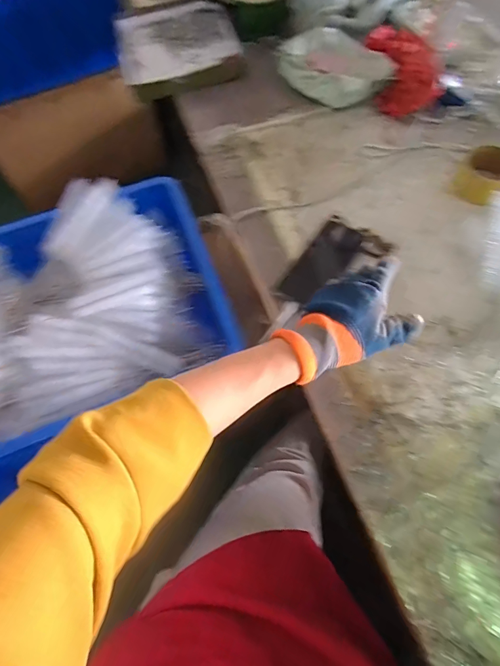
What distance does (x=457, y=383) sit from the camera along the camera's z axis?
1.488 ft

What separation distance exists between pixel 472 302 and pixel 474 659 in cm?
37.0

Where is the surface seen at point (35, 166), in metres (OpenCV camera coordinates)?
(-0.849, -0.658, 1.478)

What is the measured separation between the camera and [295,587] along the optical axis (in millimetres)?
505

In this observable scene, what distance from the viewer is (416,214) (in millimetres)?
561

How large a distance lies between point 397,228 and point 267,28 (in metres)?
0.561

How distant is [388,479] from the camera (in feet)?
1.342

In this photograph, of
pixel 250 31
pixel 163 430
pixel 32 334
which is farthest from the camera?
pixel 250 31

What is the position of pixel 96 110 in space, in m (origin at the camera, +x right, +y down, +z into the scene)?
(-0.556, -0.808, 1.357)

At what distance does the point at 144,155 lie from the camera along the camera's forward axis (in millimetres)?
1624

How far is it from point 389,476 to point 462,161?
1.565 ft

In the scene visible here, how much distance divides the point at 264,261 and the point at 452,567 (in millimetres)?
419

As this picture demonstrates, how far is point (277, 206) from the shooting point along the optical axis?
593 mm

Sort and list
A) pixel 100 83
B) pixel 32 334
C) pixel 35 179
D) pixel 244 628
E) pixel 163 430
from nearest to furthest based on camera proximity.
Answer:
pixel 163 430 → pixel 244 628 → pixel 32 334 → pixel 100 83 → pixel 35 179

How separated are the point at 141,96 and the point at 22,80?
804 mm

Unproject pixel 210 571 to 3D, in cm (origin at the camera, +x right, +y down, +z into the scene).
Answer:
(-5.2, 31.6, 49.4)

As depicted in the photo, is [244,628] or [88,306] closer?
[244,628]

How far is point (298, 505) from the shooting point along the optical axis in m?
0.648

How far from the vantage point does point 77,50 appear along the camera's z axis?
1.161m

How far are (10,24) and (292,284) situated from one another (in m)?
1.206

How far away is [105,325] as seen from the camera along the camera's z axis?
54.2cm

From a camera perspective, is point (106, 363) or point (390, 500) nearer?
point (390, 500)

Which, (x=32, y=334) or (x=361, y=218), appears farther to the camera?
(x=361, y=218)
